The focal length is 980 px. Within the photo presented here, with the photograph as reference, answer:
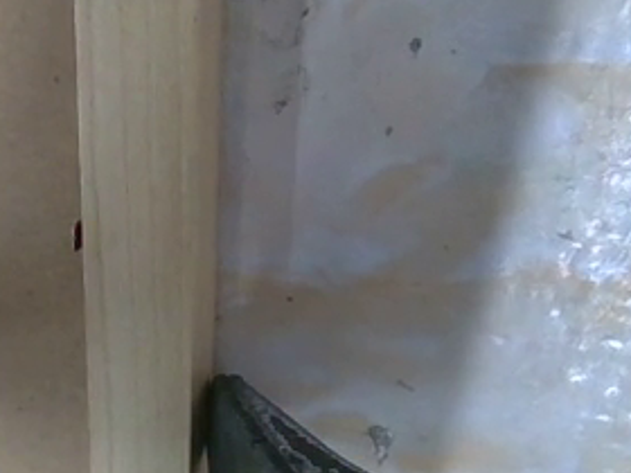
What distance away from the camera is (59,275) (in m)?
0.145

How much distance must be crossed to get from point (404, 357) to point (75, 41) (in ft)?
0.211

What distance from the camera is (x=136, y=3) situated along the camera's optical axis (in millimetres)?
121

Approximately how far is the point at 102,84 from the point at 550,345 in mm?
70

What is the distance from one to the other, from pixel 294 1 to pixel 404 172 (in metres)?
0.027

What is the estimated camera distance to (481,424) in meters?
0.148

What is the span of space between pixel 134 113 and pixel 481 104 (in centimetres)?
4.3

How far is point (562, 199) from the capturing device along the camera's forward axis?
5.30 inches

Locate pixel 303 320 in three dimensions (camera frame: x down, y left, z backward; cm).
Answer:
(1.2, 0.2, -14.5)

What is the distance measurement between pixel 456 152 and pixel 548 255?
0.018 meters

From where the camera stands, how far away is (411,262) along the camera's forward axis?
0.140 m

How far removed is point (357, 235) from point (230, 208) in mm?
18

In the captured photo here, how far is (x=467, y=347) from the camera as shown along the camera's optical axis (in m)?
0.144

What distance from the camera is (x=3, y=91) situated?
135 mm

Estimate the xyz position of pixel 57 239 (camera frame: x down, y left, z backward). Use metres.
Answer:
(0.000, 0.039, -0.143)

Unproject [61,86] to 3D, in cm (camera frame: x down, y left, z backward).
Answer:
(-2.1, 3.5, -13.3)

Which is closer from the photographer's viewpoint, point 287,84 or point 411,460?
point 287,84

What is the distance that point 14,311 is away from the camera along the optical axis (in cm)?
14.8

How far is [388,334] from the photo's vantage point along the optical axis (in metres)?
0.145
